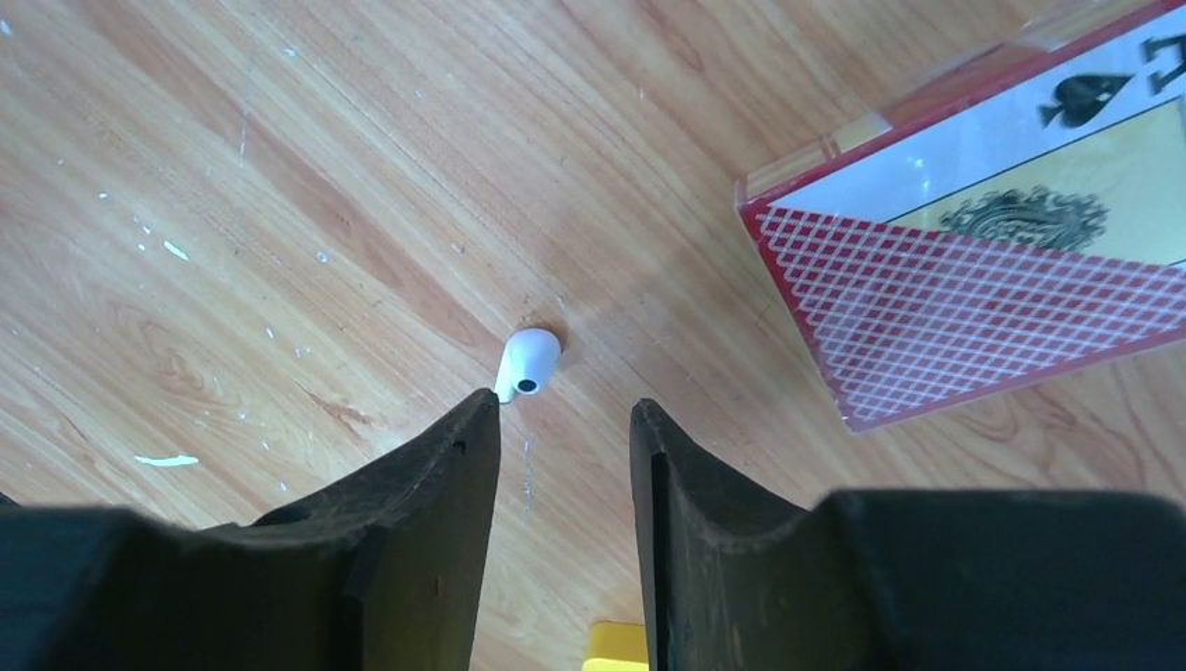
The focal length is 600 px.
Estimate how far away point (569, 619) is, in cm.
24.0
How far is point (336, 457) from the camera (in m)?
0.224
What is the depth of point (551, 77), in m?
0.140
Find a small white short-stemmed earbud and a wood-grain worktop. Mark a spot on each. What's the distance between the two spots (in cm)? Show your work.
Small white short-stemmed earbud: at (529, 359), depth ~ 16.6 cm
Wood-grain worktop: at (280, 210), depth ~ 17.6 cm
Difference in the image plane ~ 8.6 cm
Depth difference = 17.6 - 16.6 = 1.0 cm
Distance = sqrt(difference in the image plane**2 + depth difference**2) = sqrt(8.6**2 + 1.0**2) = 8.7 cm
